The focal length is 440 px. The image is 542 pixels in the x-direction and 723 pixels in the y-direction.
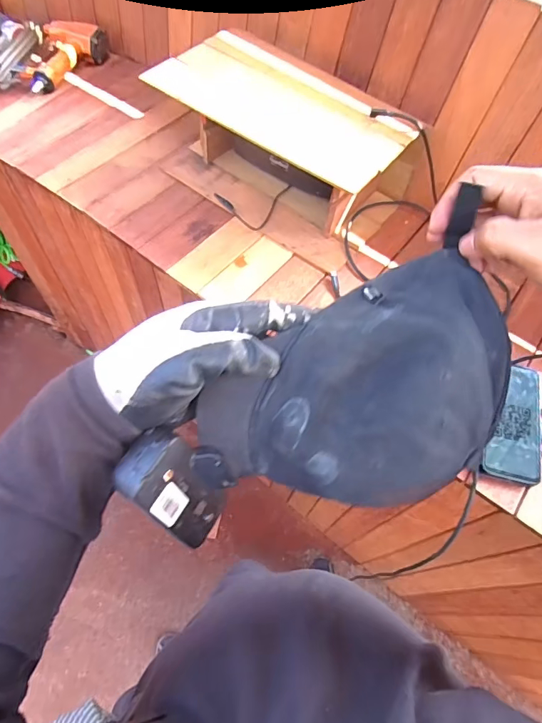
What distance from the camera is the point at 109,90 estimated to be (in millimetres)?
936

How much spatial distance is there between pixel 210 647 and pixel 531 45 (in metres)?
0.81

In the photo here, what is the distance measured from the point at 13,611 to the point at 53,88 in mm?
1024

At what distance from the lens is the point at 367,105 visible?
0.68 meters

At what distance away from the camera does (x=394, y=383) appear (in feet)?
0.87

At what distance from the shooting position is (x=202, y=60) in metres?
0.73

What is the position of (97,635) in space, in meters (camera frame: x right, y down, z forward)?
(-0.459, 0.725, 1.160)

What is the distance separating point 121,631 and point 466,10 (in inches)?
58.73

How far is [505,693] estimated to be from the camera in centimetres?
114.2

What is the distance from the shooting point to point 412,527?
835 mm

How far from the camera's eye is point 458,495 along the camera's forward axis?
64.3cm

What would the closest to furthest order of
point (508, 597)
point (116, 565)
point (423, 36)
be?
point (423, 36) → point (508, 597) → point (116, 565)

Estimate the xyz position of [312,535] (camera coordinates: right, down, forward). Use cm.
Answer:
(12.2, 51.9, 130.5)

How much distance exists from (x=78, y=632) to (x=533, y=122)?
1.49 metres

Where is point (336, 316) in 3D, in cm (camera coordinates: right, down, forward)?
(4.3, -2.9, 28.3)

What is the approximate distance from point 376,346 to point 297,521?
1.16 m

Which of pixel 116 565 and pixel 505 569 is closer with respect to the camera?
pixel 505 569

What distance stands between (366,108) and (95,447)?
65.5 cm

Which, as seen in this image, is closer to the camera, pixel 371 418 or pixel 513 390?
pixel 371 418

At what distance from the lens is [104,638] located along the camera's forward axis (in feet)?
3.79

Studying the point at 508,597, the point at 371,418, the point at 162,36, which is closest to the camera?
the point at 371,418

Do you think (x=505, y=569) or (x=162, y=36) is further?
(x=162, y=36)

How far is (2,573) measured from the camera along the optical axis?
0.828 ft
